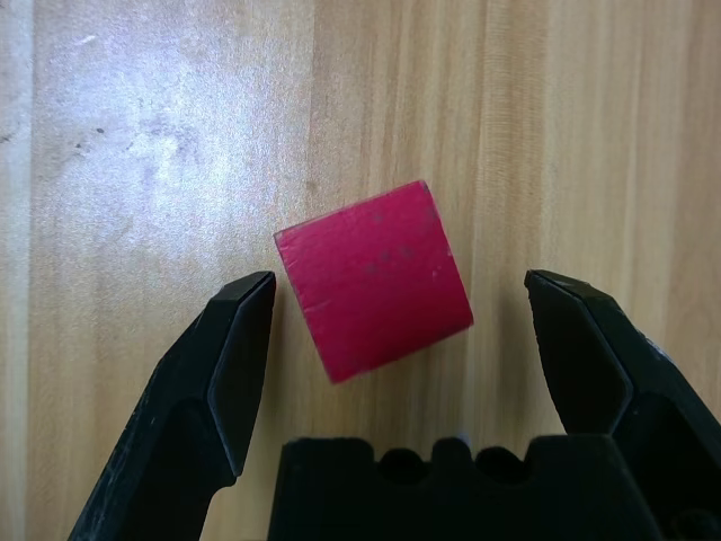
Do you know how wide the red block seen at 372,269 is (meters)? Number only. 0.039
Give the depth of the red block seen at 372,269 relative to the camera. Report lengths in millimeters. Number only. 105
